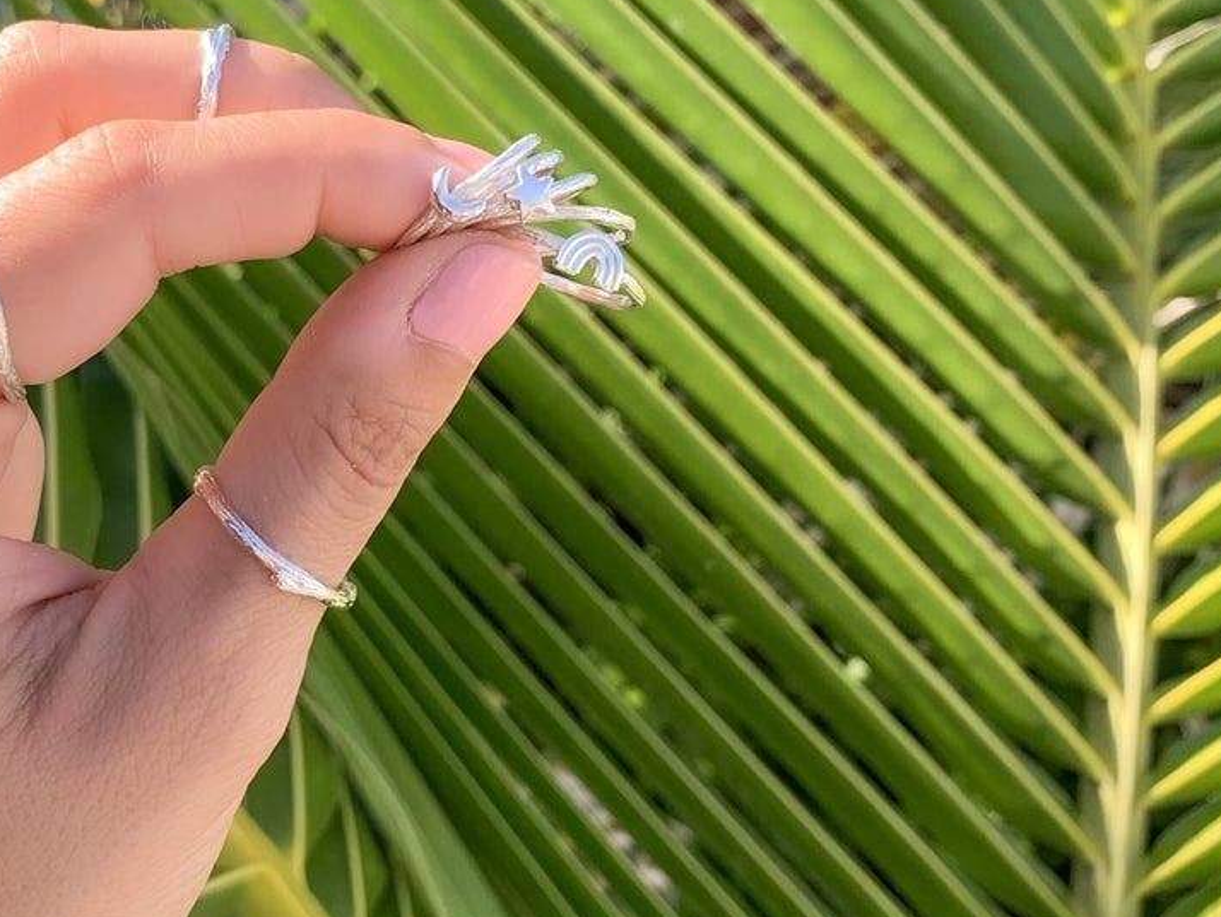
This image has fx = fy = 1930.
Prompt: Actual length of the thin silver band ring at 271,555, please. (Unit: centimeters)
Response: Maybe 1.9cm.

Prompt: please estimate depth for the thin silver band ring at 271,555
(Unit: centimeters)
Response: Roughly 18.0cm.

